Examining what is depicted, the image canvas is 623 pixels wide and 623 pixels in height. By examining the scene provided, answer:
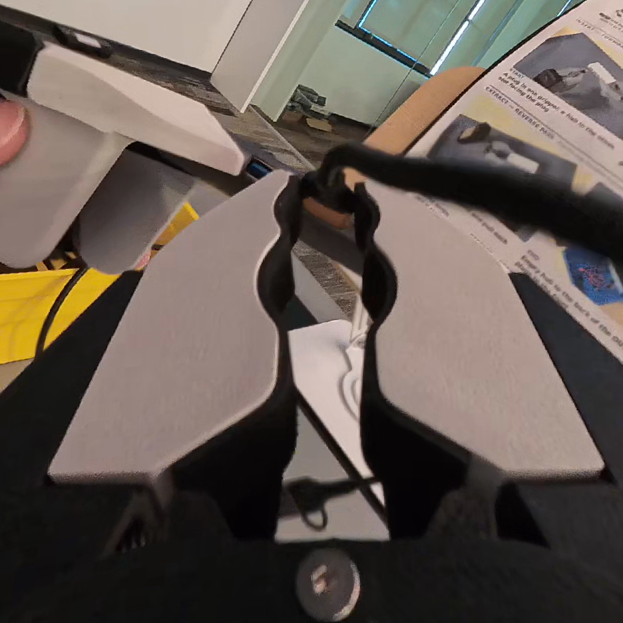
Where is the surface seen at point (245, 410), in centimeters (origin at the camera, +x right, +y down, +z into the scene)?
(-0.8, 1.2, 7.5)

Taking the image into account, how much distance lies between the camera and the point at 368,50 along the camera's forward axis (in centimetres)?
436.9

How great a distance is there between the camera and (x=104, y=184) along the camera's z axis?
0.19 meters

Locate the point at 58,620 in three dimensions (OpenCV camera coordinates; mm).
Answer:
(-22, 26, 55)

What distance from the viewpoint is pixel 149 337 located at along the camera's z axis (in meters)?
0.09

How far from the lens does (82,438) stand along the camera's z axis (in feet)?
0.24

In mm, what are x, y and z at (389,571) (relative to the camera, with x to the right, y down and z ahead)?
(8, 24, 57)

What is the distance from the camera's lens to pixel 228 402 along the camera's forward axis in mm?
76

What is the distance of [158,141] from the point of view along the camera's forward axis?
0.433ft

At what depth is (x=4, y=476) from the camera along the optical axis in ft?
0.23

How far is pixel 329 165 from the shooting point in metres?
0.13

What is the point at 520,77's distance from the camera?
1.498ft

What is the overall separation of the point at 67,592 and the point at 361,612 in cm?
2.7
